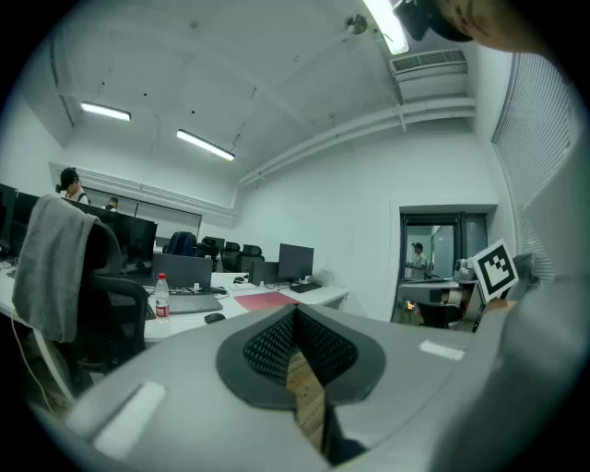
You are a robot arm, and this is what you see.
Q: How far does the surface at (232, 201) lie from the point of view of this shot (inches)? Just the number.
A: 139.3
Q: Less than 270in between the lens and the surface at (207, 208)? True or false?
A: true
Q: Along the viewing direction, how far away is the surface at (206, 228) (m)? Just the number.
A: 3.577
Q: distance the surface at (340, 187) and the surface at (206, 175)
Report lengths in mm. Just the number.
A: 3407
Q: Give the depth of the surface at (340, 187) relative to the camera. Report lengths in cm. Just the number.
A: 195.7
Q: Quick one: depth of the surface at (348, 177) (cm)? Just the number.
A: 190.1
